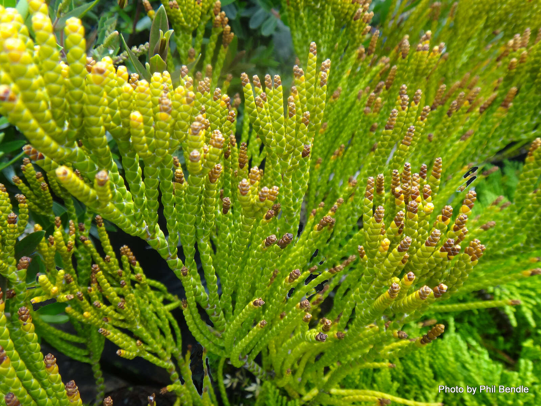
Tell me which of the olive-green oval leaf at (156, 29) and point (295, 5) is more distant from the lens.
Point (295, 5)
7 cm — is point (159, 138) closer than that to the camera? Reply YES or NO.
NO
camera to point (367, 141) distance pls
26.0 cm
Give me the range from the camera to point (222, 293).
18.3 cm
